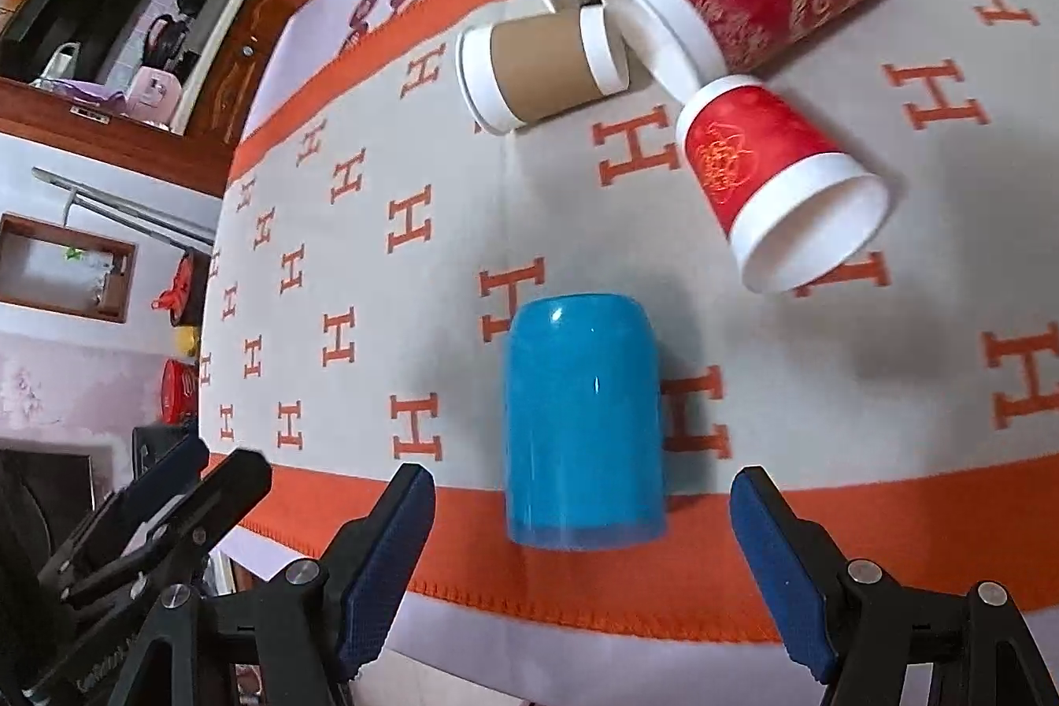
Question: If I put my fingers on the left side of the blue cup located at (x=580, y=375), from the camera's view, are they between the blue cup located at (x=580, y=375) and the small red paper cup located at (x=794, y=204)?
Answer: no

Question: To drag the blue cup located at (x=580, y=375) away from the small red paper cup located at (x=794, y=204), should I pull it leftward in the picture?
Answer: yes

